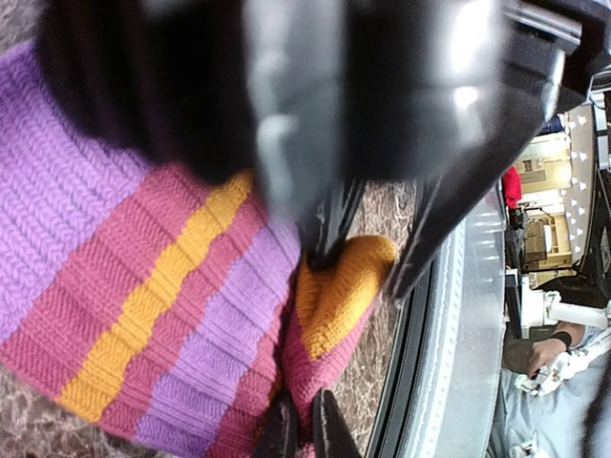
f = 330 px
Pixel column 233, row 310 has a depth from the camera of 8 centimetres.
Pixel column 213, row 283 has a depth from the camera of 8 centimetres.
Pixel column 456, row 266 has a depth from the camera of 28 centimetres.
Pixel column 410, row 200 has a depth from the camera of 21 centimetres.
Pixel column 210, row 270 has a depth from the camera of 8 centimetres.
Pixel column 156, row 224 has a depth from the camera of 7 centimetres.
